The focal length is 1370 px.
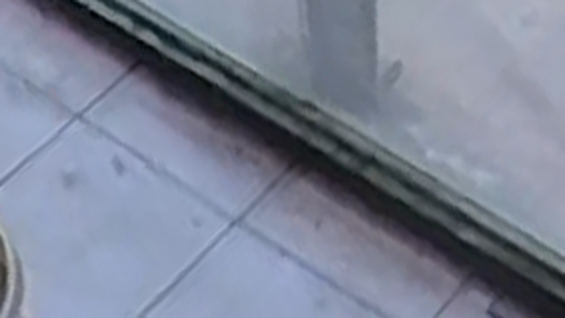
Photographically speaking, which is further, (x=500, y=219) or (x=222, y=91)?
(x=222, y=91)

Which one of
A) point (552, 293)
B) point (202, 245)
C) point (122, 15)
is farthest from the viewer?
point (122, 15)

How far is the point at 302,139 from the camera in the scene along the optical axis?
1.925m

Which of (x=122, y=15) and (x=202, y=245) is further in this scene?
(x=122, y=15)

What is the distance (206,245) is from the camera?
1.878 metres

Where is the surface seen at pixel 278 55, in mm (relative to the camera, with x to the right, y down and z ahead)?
(-5, -153, 2048)

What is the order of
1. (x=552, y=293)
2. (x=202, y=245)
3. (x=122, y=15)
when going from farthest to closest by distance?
1. (x=122, y=15)
2. (x=202, y=245)
3. (x=552, y=293)

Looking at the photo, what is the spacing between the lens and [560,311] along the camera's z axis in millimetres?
1694

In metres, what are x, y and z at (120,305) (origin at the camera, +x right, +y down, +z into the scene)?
(-0.213, 0.192, 1.814)

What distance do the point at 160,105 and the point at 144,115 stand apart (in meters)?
0.027

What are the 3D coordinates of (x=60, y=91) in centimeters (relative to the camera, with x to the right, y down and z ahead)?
(-34.3, -10.5, 216.1)

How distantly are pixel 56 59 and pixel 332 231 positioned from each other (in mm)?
575

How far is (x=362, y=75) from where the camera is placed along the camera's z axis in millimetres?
1811

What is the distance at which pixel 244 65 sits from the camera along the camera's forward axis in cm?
199.7

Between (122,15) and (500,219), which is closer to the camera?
(500,219)

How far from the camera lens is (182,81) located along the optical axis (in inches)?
78.99

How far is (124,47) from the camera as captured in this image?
2123mm

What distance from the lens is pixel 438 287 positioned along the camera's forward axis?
1.787m

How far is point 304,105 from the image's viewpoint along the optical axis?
1.939 meters

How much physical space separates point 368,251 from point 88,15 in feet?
2.053

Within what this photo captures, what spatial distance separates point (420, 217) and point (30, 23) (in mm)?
770

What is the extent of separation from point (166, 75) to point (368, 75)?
346 millimetres

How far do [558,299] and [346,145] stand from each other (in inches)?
14.48
